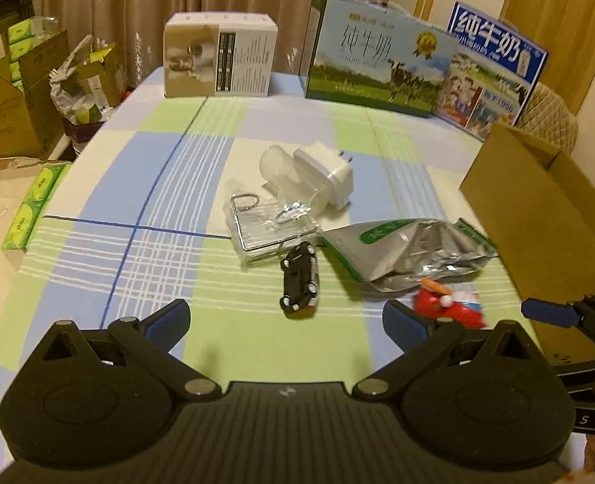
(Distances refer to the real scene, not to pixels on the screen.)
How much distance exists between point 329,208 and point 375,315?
129 mm

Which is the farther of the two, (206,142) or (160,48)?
(160,48)

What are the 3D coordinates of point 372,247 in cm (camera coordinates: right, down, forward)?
(6.6, 0.5, 25.3)

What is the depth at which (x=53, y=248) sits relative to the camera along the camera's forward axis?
0.221m

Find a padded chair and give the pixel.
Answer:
[548, 113]

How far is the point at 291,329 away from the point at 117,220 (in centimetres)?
20.1

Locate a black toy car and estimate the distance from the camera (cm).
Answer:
(299, 280), 23.2 cm

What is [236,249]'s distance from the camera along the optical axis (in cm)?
25.3

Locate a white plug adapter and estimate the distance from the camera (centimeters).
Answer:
[330, 177], 27.0 centimeters

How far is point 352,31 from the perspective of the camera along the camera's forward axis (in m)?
0.394

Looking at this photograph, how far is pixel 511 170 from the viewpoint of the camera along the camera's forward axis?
0.958 feet

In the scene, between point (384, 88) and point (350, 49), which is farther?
point (384, 88)

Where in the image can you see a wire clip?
[271,226]

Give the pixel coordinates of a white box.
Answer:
[219,56]

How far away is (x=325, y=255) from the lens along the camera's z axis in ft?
0.926

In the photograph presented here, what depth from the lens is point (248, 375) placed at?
0.648ft

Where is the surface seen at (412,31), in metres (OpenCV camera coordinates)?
(0.206, -0.365, 0.394)

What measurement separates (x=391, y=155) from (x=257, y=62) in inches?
10.29

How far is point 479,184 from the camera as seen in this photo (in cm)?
35.7

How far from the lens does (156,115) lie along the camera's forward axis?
0.385 metres

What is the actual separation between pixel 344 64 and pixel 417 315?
0.474 metres

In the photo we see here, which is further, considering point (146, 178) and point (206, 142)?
point (206, 142)
